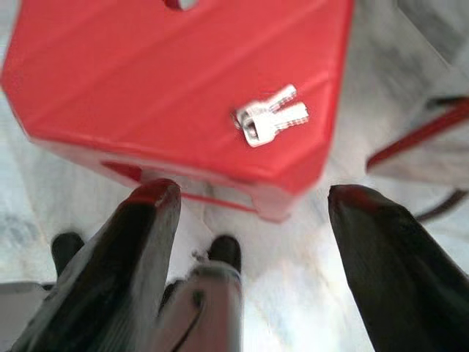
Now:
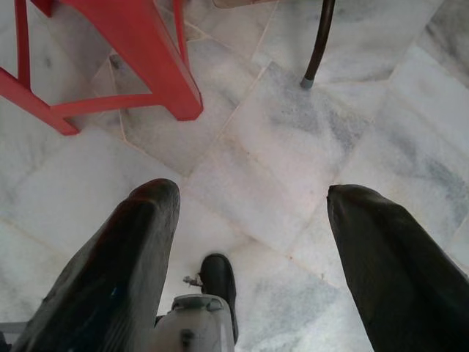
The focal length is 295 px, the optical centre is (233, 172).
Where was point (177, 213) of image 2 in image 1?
on the gripper
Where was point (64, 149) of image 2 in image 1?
hidden
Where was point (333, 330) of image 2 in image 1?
out of view
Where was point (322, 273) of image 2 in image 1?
out of view
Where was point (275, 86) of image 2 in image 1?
hidden
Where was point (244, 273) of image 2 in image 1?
out of view
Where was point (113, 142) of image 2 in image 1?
[191, 219]
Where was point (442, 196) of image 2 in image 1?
out of view
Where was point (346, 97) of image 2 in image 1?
hidden
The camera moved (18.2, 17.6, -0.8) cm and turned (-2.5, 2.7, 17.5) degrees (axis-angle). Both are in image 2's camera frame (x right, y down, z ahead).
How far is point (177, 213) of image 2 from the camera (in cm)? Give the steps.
Match in image 1: it moves with the camera, so can't triangulate
Depth ~ 10.6 cm
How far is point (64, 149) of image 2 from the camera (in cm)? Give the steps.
Match in image 1: hidden, so can't triangulate
Depth ~ 68.1 cm
